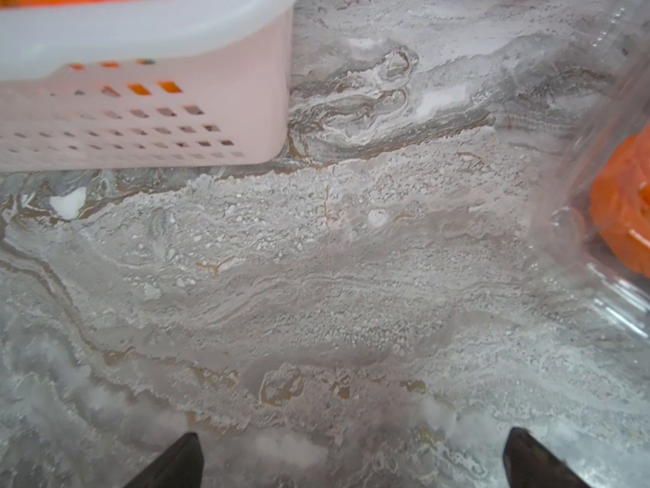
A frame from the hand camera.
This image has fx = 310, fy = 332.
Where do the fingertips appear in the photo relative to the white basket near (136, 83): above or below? below
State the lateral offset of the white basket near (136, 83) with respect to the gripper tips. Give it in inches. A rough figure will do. 3 inches left
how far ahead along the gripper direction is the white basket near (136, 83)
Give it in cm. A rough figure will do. around 5 centimeters
